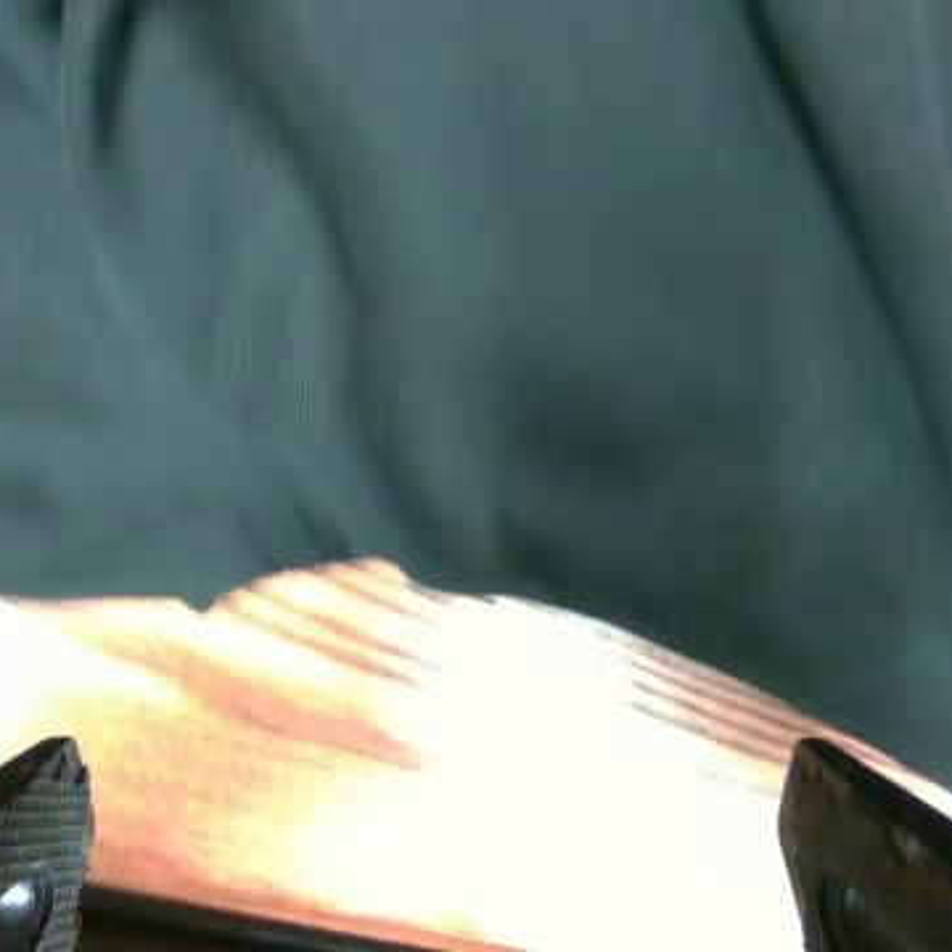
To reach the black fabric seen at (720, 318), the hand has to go right.
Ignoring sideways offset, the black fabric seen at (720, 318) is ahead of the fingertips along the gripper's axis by 12.9 centimetres.
